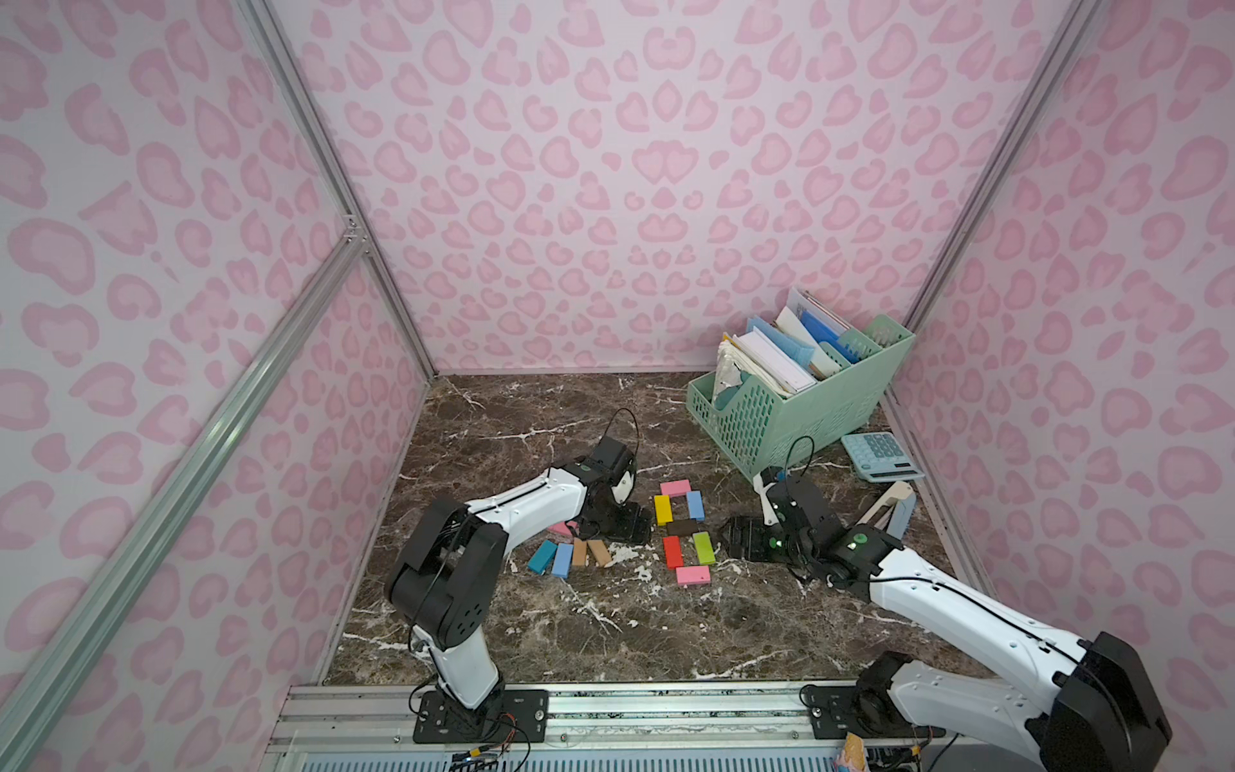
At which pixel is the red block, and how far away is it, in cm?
(673, 545), 92.7 cm
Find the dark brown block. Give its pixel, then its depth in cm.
(676, 527), 95.9 cm
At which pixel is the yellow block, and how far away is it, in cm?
(665, 511), 97.3 cm
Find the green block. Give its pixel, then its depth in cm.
(706, 554), 90.8 cm
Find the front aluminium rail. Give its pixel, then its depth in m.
(332, 727), 0.748 m
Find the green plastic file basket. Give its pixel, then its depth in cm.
(766, 434), 89.6 cm
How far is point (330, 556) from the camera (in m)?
0.895
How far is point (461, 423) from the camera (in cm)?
113.9
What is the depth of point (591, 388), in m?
1.208
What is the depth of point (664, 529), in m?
0.957
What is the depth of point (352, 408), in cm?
95.7
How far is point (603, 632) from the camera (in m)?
0.835
